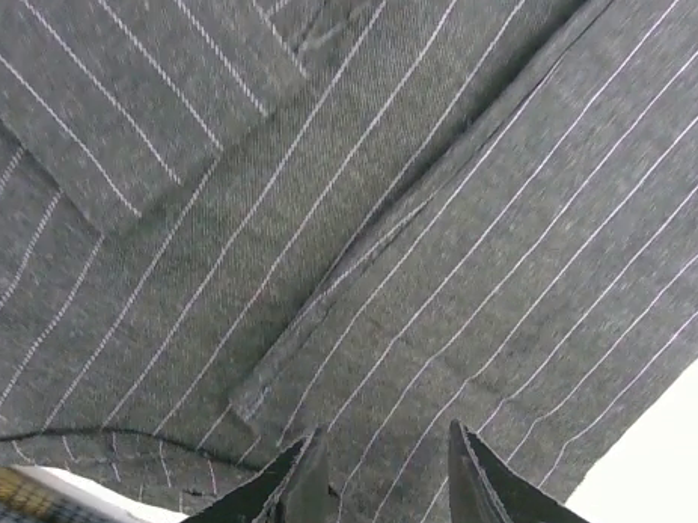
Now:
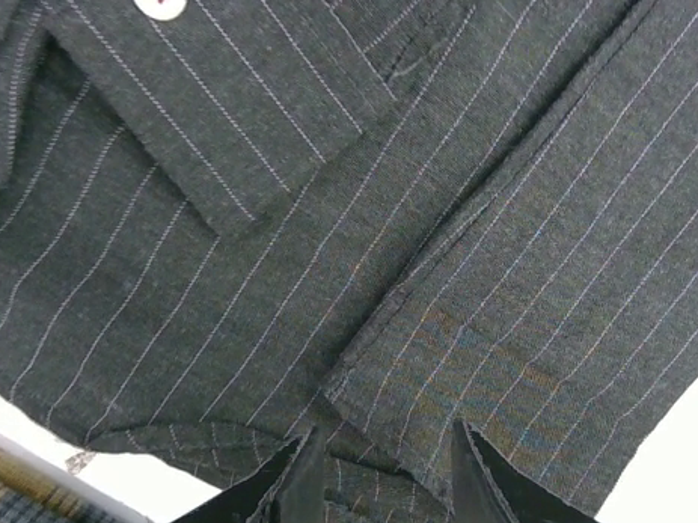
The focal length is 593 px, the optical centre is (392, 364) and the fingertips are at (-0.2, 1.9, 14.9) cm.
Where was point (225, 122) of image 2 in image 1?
[100, 97]
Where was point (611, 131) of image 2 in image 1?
[576, 123]
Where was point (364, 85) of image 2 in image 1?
[267, 56]
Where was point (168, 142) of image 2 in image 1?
[31, 117]
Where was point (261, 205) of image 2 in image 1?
[148, 199]
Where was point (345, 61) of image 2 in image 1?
[245, 25]
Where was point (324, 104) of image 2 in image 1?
[221, 79]
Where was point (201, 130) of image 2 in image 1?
[70, 105]
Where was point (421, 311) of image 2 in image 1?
[346, 321]
